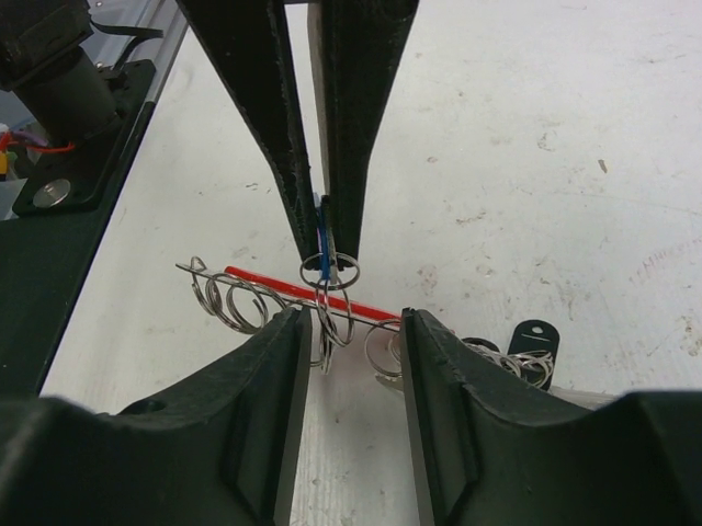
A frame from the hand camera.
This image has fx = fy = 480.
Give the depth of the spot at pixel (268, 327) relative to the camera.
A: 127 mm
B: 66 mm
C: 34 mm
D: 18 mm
A
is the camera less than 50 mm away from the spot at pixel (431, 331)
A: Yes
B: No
B
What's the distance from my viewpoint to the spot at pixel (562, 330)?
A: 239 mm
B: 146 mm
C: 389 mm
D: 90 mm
A
